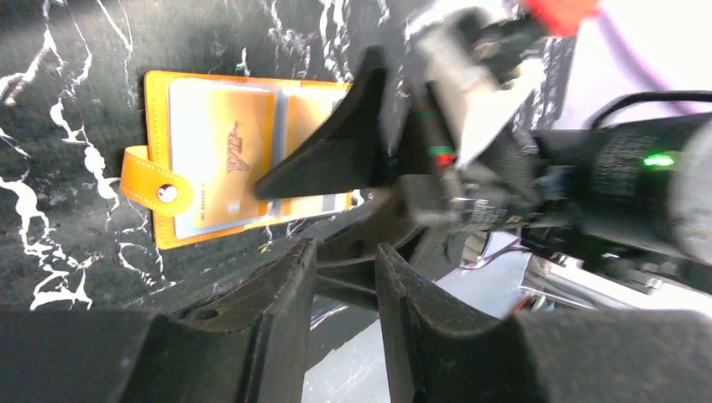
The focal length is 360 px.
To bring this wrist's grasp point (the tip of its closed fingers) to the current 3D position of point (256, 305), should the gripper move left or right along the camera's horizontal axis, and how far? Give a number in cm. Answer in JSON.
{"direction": "left", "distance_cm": 1.9}

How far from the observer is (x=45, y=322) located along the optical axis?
3.3 centimetres

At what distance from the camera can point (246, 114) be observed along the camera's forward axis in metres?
0.226

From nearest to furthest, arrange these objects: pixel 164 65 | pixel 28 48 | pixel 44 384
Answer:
pixel 44 384, pixel 28 48, pixel 164 65

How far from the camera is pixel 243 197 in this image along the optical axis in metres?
0.245

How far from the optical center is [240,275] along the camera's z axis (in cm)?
27.5

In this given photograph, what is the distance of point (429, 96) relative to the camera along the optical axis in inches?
6.55

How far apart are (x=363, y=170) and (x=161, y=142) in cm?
11.9

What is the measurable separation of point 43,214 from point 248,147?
0.112 metres

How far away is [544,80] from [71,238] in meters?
0.602

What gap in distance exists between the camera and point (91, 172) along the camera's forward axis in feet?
0.612

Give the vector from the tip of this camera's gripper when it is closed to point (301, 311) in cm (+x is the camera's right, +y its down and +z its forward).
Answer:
(-1.2, 1.5, -3.9)

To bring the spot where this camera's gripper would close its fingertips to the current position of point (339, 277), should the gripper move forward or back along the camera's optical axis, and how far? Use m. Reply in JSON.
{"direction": "forward", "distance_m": 0.043}

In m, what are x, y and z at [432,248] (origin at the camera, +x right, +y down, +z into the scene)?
(0.036, 0.019, 0.157)

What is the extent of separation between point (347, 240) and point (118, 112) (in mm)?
136

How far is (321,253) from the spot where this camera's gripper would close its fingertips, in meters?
0.033

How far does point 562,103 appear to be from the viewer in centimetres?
62.7

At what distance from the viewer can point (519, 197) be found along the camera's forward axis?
0.572 ft

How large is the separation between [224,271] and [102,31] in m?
0.162

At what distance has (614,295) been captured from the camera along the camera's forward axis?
2.138 ft

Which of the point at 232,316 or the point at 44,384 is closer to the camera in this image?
the point at 44,384

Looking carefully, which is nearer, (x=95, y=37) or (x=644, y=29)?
(x=95, y=37)

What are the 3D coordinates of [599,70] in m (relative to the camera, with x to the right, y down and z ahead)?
(0.419, -0.227, 0.602)

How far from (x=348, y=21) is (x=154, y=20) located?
5.38 inches

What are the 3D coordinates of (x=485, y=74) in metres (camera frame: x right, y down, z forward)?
(0.049, -0.047, 0.131)

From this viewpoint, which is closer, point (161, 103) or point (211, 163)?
point (161, 103)

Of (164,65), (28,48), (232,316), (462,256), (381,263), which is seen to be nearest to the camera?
(232,316)
